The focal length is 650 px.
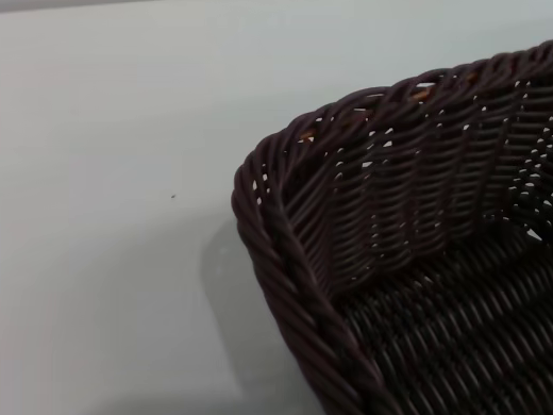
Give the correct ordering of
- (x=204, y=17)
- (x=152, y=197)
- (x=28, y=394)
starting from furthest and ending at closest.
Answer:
1. (x=204, y=17)
2. (x=152, y=197)
3. (x=28, y=394)

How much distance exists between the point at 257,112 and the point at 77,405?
0.683 feet

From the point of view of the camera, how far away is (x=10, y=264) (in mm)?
327

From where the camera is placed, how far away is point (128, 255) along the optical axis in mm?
336

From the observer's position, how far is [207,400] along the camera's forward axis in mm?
292

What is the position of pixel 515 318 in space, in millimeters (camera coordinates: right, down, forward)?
(122, 57, 335)

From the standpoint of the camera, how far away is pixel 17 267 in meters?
0.326

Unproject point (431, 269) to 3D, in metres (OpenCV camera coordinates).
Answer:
(0.083, 0.033, 0.349)

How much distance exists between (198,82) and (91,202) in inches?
4.58

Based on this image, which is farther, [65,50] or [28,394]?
[65,50]

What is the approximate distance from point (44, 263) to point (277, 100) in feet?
0.583

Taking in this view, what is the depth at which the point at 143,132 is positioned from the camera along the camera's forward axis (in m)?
0.391

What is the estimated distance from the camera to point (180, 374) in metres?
0.299

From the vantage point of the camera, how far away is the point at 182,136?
0.392 meters

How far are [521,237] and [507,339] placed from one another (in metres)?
0.068

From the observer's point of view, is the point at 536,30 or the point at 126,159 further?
the point at 536,30

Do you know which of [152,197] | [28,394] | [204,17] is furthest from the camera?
[204,17]

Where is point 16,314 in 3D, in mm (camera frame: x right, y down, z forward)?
(-124, 51, 310)

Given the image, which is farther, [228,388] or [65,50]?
[65,50]

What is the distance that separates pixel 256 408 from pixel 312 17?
29.9 centimetres

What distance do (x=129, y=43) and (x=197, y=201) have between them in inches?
5.83

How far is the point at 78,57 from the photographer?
1.407 feet

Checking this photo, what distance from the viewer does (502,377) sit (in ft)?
1.027
